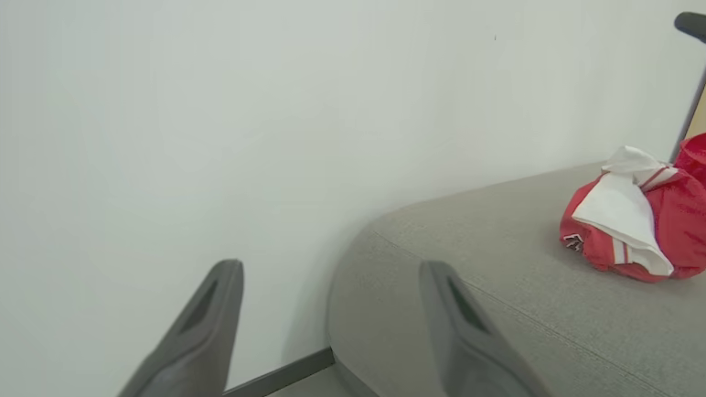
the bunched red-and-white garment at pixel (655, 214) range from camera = 49.4 centimetres.
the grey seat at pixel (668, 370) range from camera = 39.3 centimetres.
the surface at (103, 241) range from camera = 48.1 centimetres.
